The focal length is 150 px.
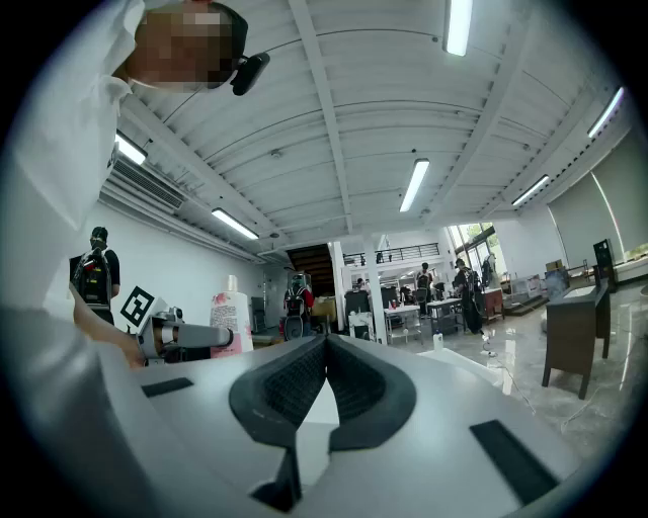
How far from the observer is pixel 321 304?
11.679 feet

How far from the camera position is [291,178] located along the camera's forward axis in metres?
2.14

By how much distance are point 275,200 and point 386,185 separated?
1.99 meters

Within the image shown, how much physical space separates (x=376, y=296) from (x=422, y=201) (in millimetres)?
2355

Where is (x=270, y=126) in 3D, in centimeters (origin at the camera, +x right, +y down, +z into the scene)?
(-60.7, -146.5, 129.9)

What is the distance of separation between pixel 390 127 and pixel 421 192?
1.64 metres

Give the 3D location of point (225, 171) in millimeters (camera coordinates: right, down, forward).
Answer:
(-1444, -1275, 1764)

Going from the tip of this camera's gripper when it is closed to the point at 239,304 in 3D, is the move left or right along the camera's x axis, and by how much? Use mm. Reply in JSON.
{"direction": "left", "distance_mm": 127}

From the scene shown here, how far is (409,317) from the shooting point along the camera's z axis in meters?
3.21

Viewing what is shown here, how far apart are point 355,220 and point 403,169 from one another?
166.1cm

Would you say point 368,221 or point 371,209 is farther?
point 368,221

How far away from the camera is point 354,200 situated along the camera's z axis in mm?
2825

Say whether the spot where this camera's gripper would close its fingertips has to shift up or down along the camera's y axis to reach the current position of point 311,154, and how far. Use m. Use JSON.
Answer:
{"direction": "up", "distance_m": 1.438}

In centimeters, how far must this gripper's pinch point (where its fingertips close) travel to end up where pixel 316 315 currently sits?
365.9

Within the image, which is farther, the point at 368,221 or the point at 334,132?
the point at 368,221

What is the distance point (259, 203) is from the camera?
2607mm

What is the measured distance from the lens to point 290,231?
3.81 m

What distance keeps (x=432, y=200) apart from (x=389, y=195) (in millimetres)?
1090

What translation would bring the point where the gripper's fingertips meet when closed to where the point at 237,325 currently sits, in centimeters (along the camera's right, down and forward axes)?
(-12.4, 4.3, 9.0)

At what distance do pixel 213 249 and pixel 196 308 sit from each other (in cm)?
147.6

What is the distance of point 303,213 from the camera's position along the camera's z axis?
3110mm

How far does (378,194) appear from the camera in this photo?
265.7cm

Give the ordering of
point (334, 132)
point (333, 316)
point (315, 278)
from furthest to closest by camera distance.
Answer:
point (315, 278)
point (333, 316)
point (334, 132)

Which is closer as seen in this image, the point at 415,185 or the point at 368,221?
the point at 415,185

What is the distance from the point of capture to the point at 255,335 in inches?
150.95

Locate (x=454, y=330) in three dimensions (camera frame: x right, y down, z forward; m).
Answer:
(3.010, 1.650, 2.783)

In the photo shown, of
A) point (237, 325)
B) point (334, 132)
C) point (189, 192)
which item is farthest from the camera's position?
point (189, 192)
